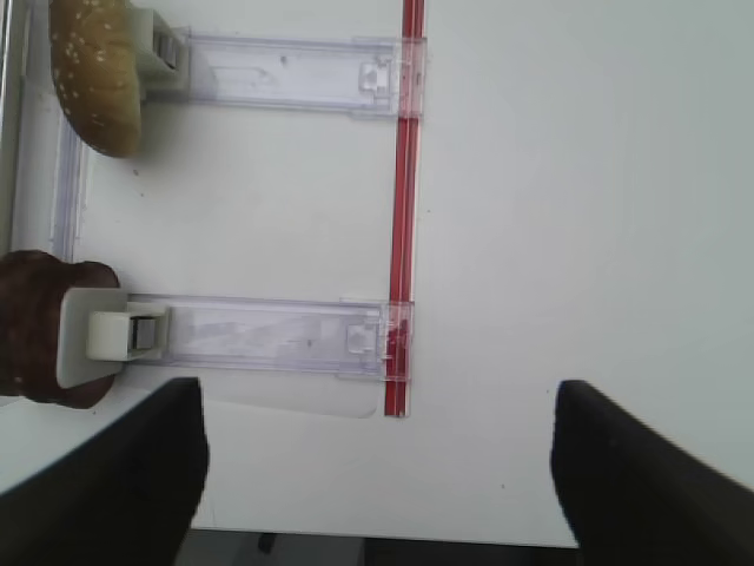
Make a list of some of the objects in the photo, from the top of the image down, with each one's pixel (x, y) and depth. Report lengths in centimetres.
- clear plastic rail: [369, 77], 28.7 cm
- toy burger bun: [96, 79], 21.5 cm
- red strip: [407, 164], 28.6 cm
- brown toy burger patty: [33, 284], 23.2 cm
- clear plastic rail: [344, 339], 28.1 cm

